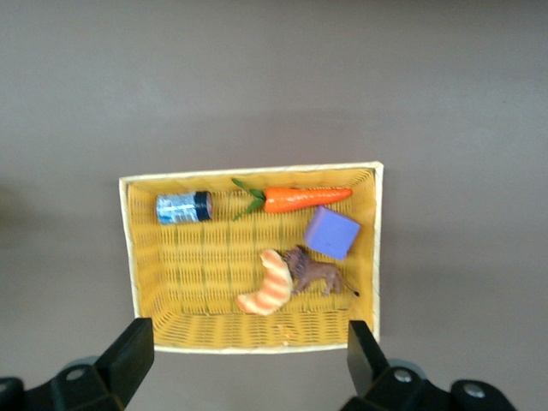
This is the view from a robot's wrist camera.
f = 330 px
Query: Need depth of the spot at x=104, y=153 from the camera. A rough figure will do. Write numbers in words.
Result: Twenty-one inches.
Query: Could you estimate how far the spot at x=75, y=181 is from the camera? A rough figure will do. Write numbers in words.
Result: Twenty-two inches.
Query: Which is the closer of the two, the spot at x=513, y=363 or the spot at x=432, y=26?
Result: The spot at x=432, y=26.
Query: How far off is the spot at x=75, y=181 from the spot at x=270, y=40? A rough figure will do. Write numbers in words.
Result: Sixteen inches.
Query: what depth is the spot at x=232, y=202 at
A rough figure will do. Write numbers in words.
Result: Twenty-two inches.
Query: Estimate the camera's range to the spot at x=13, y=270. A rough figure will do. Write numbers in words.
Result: Twenty-three inches.
